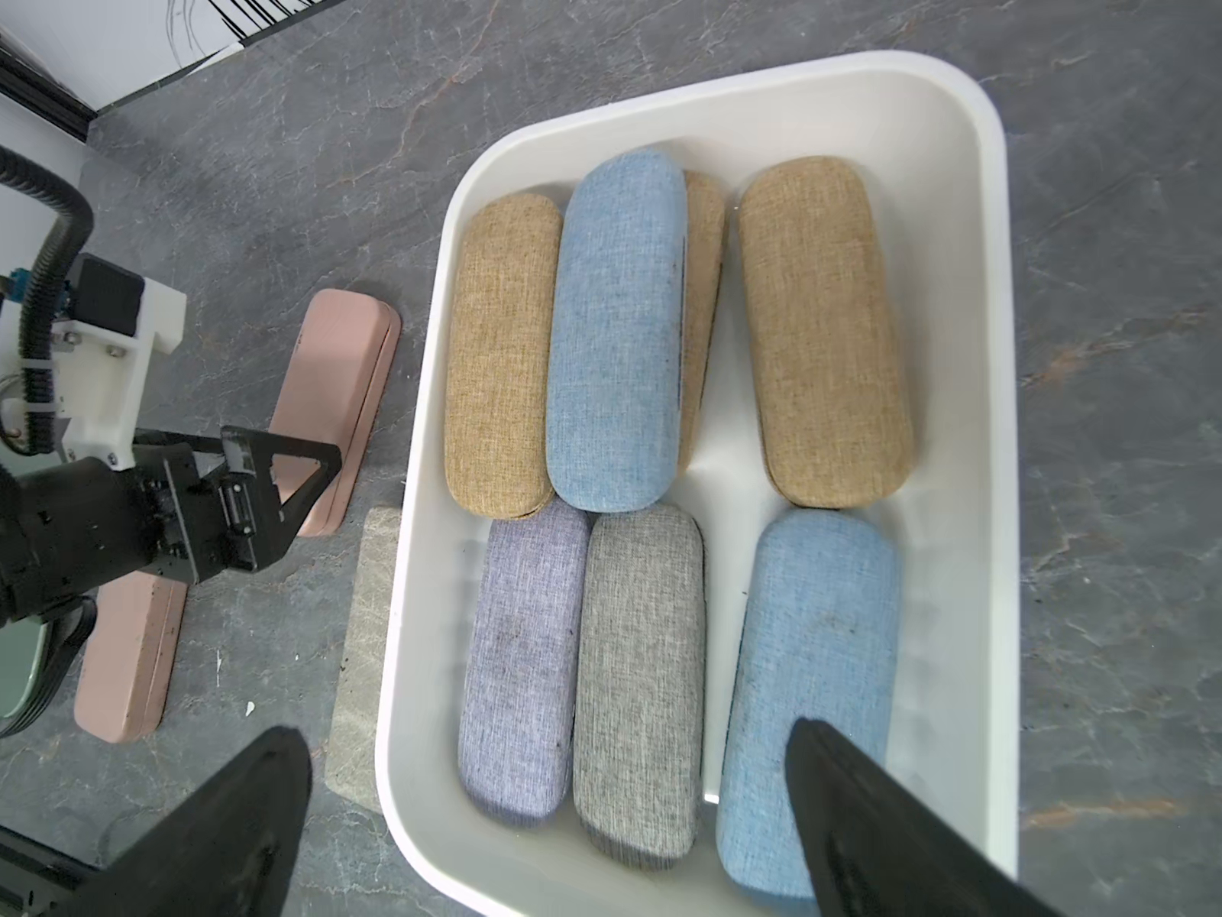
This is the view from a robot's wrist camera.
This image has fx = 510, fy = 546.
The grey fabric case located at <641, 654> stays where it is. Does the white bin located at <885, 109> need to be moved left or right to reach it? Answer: left
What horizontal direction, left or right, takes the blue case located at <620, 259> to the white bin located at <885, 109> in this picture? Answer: right
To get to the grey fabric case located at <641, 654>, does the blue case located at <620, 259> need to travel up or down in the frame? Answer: down
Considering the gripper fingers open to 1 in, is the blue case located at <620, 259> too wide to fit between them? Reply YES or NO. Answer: YES.
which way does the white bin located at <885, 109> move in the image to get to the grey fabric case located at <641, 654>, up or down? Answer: down
